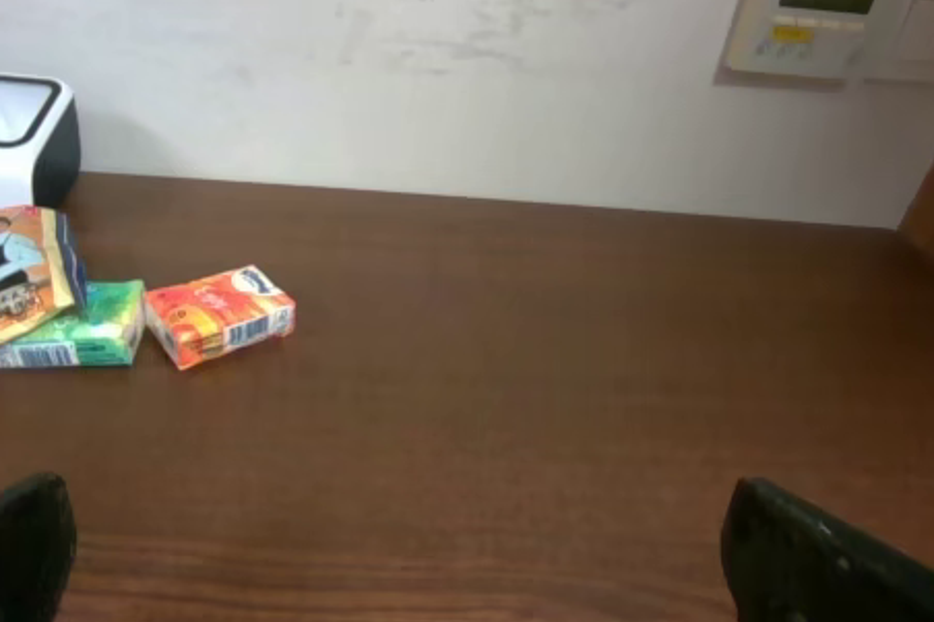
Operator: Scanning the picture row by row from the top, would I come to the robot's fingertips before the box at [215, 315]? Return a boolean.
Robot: false
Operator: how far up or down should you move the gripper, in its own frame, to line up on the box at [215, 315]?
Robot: 11.6 centimeters down
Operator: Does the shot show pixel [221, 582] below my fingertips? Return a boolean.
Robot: true
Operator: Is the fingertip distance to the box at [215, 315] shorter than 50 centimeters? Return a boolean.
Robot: true
